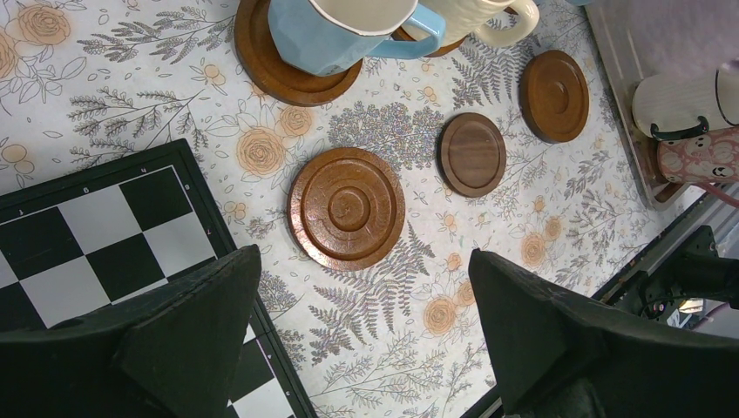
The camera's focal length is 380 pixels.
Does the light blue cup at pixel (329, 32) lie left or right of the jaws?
Left
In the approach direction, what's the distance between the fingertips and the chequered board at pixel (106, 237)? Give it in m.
0.064 m
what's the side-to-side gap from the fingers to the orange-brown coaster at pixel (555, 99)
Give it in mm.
Right by 223 mm
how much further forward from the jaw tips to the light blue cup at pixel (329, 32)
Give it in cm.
14.1 cm
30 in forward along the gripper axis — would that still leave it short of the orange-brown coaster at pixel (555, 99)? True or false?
False
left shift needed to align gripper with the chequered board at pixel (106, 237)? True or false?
True
